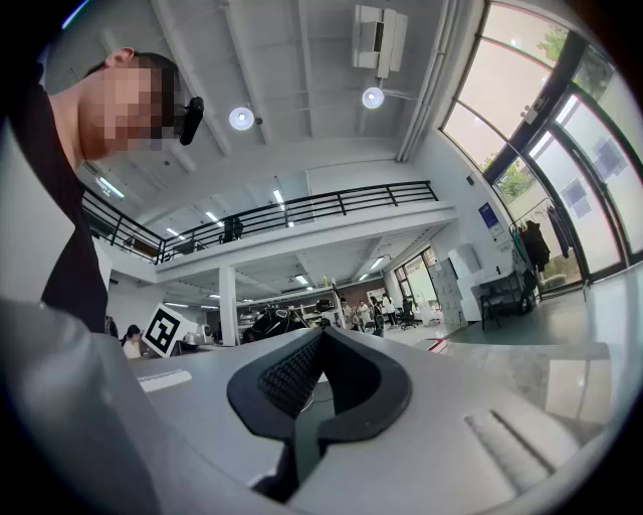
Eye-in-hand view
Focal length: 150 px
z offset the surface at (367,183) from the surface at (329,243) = 2.9 ft
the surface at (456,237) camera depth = 10.1 ft
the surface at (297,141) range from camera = 13.7 ft
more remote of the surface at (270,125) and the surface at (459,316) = the surface at (270,125)
